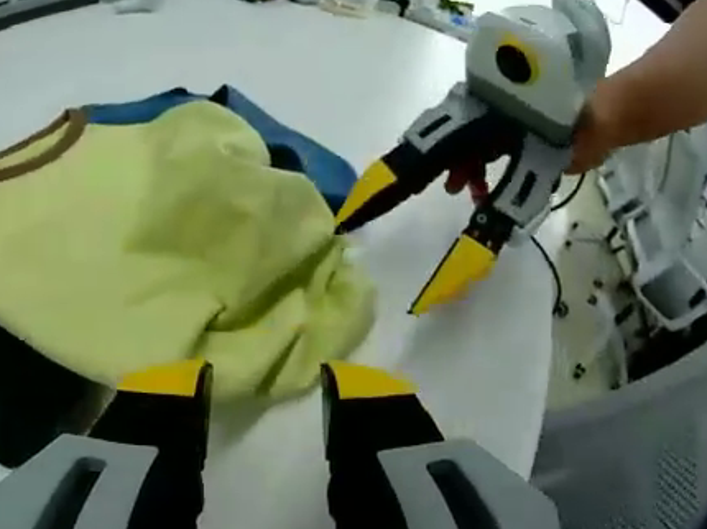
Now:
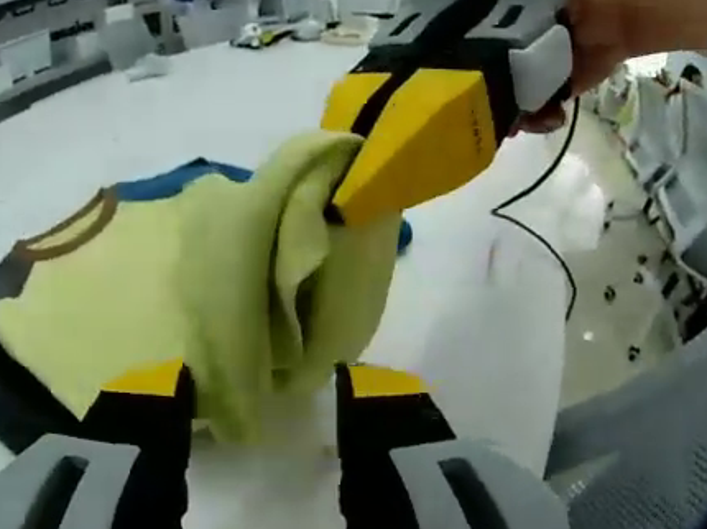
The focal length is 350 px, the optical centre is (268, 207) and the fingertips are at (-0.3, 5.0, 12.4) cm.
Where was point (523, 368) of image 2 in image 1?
[511, 367]
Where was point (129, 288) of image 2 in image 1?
[86, 219]
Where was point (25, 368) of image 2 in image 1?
out of view
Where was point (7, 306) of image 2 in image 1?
out of view
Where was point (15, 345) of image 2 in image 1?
out of view
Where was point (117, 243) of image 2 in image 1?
[80, 168]
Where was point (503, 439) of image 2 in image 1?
[487, 439]
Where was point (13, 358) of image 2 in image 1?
out of view
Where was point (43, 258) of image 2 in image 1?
out of view
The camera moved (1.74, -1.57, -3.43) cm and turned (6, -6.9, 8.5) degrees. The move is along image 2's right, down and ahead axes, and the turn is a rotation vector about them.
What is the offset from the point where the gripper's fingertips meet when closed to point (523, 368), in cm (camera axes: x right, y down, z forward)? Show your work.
Same point in image 1: (511, 367)
Lens distortion: significant, but it mostly cancels in the depth
Corrected for the turn = (511, 367) rotated by (-6, 6.9, -8.5) degrees = (624, 386)
Shift in x = 624 − 523 = 101 px
Pixels from centre = 624 − 268 = 356 px
Depth = (focal length × move right − pixels from centre × move ahead) / shift = (350 × 1.74 − 356 × (-3.43)) / 101 = (609 − (-1221.08)) / 101 = 1830.08 / 101 = 18.1 cm
Right of the camera ≈ 18.3 cm
Down from the camera ≈ 11.6 cm
Offset = (right, down, depth) − fingertips = (18.3, 11.6, 18.1) − (-0.3, 5.0, 12.4) = (18.6, 6.6, 5.7) cm
Between the fingers? no
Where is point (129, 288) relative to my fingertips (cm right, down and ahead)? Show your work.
Same point in image 1: (86, 219)
Lens distortion: too large to triangulate
Estimated depth ≈ 26.0 cm
Right of the camera ≈ -11.2 cm
Down from the camera ≈ 6.5 cm
Offset = (right, down, depth) − fingertips = (-11.2, 6.5, 26.0) − (-0.3, 5.0, 12.4) = (-10.9, 1.5, 13.6) cm
Between the fingers? no
